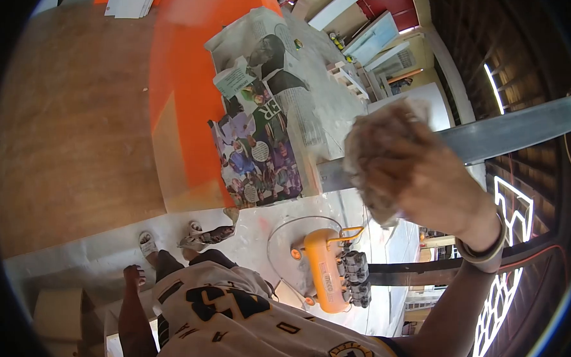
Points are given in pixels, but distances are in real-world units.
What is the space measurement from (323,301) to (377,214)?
73.43 inches

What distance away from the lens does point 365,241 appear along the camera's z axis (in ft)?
9.874

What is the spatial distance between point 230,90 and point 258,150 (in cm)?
13.1

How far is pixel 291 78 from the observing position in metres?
0.317

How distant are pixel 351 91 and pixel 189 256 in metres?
3.988

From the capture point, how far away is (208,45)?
37.6 centimetres

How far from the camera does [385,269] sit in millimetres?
1749

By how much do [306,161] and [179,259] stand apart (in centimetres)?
116.9

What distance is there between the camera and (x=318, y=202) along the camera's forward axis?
2.249 metres

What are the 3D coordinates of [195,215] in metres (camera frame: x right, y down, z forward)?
(-0.625, 0.259, 1.261)

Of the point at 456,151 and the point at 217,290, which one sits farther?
the point at 217,290

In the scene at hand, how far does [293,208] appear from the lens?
77.41 inches

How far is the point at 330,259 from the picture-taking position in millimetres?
1631

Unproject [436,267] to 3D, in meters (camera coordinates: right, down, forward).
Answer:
(1.459, 0.888, 1.358)

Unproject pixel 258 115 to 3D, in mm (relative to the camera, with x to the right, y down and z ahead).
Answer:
(-51, -117, 352)

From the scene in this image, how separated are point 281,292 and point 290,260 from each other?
333mm

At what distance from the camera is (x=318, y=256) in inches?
65.07

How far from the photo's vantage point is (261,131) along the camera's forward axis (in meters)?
0.365

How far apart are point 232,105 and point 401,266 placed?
6.875 ft
